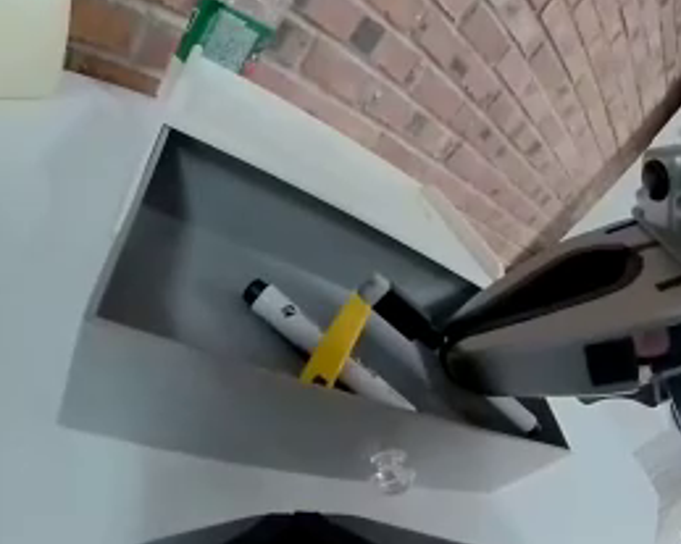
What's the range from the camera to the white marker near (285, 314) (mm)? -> 189 mm
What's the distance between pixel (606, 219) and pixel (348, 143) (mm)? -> 1063 mm
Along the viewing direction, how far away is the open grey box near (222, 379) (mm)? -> 98 mm
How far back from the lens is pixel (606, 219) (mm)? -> 1063 mm
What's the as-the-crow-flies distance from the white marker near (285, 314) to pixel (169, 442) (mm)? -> 86 mm
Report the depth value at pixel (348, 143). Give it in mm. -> 316 mm
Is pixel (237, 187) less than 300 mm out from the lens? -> Yes
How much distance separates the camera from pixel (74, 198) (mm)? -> 186 mm
